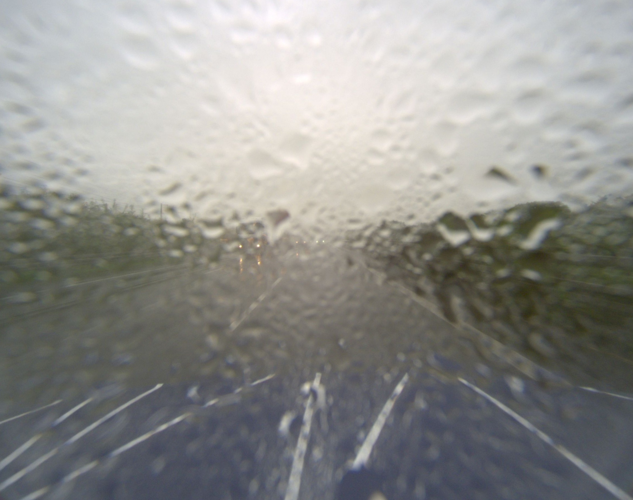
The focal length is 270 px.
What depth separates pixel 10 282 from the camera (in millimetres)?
10764

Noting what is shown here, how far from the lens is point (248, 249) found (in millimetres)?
27351

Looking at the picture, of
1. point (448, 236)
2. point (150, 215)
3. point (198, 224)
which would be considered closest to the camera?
point (150, 215)

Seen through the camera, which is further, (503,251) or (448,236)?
(448,236)

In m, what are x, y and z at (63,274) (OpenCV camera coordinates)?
(-12.23, 1.16, 13.09)

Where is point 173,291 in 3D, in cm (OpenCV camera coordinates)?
(-453, 130, 855)

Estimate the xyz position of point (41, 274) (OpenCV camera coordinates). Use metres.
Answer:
(-12.93, 1.15, 12.71)

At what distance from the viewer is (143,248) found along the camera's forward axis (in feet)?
75.2

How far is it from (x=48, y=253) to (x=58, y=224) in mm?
3587

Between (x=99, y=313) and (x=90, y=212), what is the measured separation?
2203 cm

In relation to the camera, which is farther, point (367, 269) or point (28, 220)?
point (28, 220)

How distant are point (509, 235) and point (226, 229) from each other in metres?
56.8

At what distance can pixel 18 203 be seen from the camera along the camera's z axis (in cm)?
1944

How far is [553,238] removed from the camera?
8384mm

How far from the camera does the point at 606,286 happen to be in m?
4.65

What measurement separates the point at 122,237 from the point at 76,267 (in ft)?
33.7

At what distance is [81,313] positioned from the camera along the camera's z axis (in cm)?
625

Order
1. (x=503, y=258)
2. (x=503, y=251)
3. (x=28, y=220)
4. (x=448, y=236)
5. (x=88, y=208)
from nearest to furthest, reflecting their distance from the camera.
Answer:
(x=503, y=258) → (x=503, y=251) → (x=28, y=220) → (x=88, y=208) → (x=448, y=236)

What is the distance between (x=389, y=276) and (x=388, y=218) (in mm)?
8312

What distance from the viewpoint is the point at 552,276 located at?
5304 mm

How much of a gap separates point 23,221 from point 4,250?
2617 millimetres

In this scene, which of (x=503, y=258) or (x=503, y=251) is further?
(x=503, y=251)

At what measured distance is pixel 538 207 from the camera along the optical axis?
36704mm
